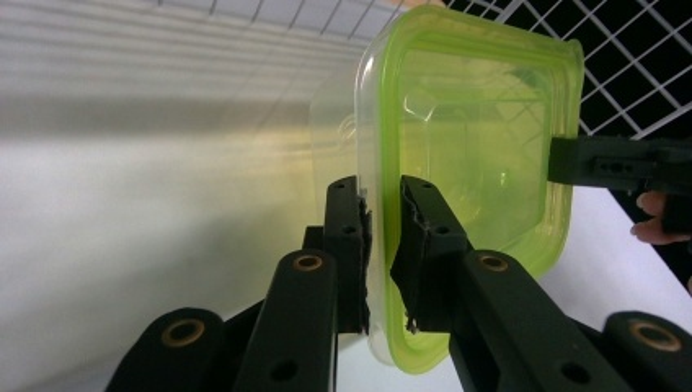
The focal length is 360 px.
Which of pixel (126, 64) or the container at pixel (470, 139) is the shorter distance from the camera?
pixel (126, 64)

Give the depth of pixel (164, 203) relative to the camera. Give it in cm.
12.8

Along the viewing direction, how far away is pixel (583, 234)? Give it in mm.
330

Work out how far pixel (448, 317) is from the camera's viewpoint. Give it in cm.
8.1

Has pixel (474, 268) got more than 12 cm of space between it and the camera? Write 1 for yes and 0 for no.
0

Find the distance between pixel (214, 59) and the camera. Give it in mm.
178

